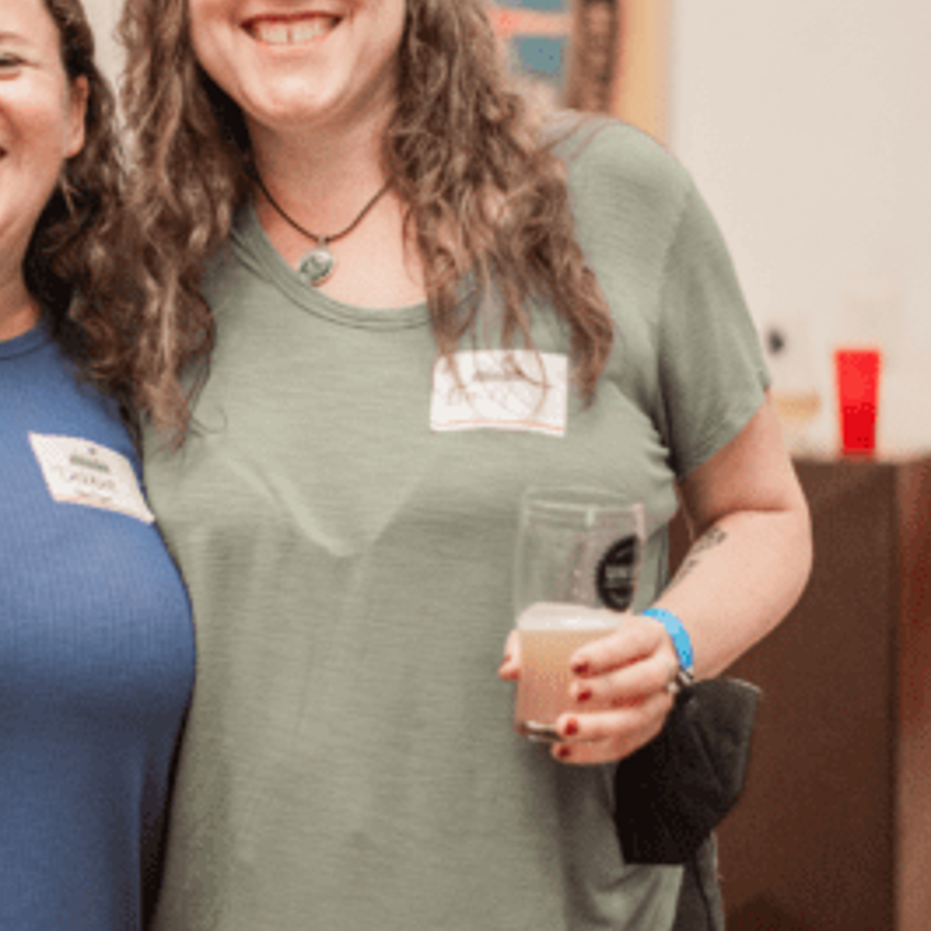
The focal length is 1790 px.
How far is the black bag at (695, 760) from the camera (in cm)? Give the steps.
Endpoints: (755, 687), (624, 861)
Real size ~ 18.3 cm
Size in the image = sqrt((755 - 624)**2 + (861 - 687)**2) = 218 px
Depth = focal length * real size / size in the image = 1790 * 18.3 / 218 = 150.3 cm
